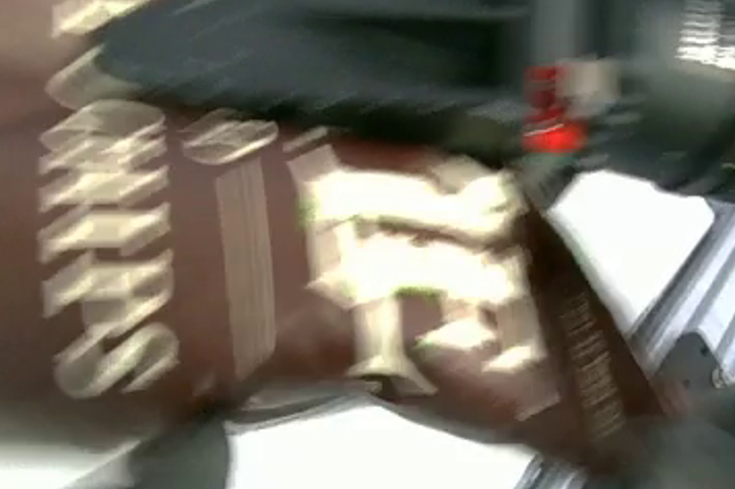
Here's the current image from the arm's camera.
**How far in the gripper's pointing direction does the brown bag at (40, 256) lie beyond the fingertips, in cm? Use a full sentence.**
The approach depth from the fingertips to the brown bag at (40, 256) is about 0.7 centimeters.

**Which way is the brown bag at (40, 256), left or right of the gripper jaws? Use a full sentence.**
In the photo, the brown bag at (40, 256) is found to the left of the gripper.

